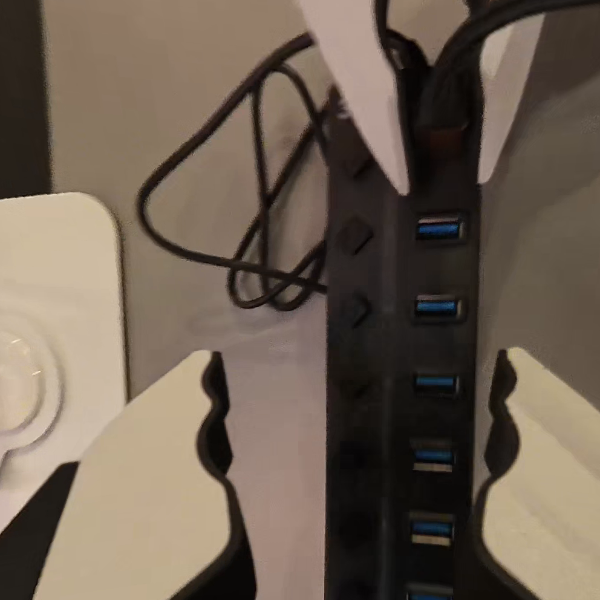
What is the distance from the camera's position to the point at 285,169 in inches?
10.87

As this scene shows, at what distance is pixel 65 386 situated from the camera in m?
0.318

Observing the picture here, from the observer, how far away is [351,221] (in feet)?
0.493

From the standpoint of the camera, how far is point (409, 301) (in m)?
0.142

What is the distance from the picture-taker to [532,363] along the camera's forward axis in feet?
0.355

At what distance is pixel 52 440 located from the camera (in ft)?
1.042

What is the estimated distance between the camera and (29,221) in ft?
1.102

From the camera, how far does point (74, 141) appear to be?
33.4 cm

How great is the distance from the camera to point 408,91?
148 mm
